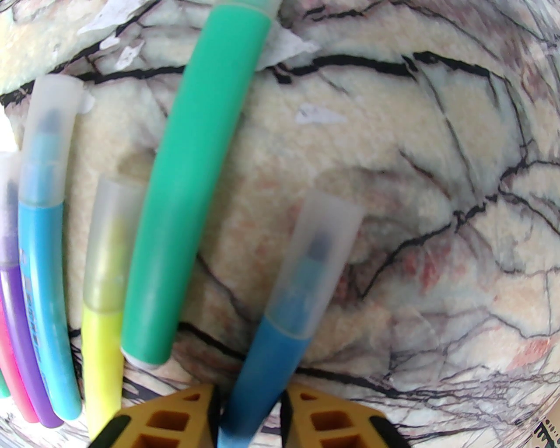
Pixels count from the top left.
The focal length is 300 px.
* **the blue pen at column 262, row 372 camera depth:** 7.1 centimetres
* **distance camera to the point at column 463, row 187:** 7.3 centimetres
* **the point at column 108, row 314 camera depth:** 7.1 centimetres
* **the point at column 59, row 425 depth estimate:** 9.2 centimetres
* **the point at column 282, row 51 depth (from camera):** 6.6 centimetres
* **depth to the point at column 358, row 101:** 6.9 centimetres
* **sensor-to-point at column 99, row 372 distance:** 7.6 centimetres
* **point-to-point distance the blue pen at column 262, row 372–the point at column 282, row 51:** 8.4 centimetres
